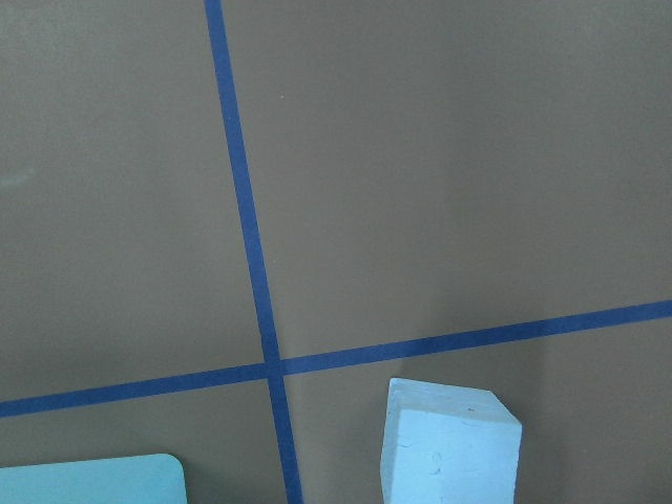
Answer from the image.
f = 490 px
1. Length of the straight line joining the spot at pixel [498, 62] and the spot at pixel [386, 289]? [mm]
roughly 152 mm
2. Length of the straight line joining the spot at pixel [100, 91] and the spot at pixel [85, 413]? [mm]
roughly 202 mm
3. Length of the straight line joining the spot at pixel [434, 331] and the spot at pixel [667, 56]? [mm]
roughly 214 mm
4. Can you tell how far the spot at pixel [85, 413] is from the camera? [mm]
roughly 309 mm
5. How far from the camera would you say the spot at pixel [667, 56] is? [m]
roughly 0.287 m
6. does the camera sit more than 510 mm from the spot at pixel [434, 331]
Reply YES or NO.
NO
